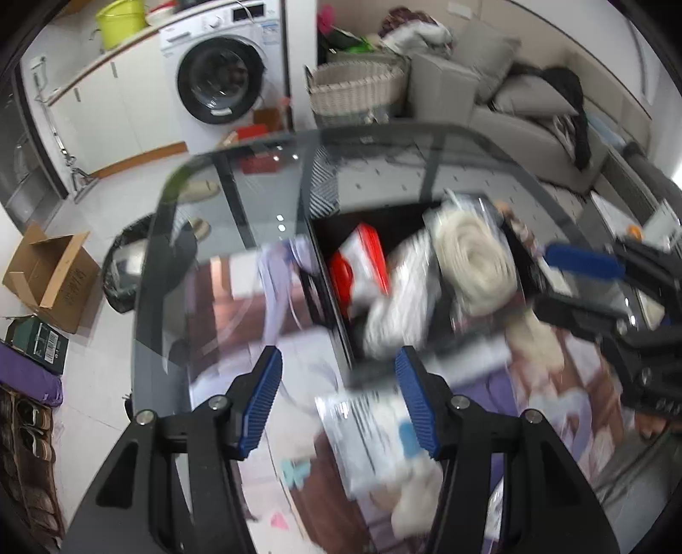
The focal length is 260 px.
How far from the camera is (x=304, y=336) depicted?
21.8cm

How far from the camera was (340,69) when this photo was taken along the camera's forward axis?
37.88 inches

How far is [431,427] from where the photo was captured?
0.068m

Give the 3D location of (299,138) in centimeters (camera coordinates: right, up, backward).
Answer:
(-7.6, 27.4, -43.8)

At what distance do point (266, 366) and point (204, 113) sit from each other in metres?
1.366

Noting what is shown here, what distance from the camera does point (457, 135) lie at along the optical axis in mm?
497

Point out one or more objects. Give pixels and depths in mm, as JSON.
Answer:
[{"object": "wrapped white packet", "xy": [367, 435], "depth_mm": 168}, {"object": "grey-white striped cloth", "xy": [401, 294], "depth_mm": 173}, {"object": "red-and-white packet", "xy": [362, 264], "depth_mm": 190}, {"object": "grey sofa", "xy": [512, 111], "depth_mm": 882}]

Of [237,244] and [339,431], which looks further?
[237,244]

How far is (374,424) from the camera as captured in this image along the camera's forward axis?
6.80 inches

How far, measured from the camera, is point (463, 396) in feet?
0.248

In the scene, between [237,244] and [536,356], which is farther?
[237,244]

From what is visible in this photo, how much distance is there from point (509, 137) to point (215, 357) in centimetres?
145.9

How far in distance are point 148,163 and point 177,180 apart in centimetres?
146.0

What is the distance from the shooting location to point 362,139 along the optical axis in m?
0.455

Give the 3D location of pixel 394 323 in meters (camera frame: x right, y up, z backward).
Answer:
(0.035, -0.025, -0.163)

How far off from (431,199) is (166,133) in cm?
165.6

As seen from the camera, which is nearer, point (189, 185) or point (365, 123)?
point (189, 185)

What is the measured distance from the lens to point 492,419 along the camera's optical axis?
0.219 ft
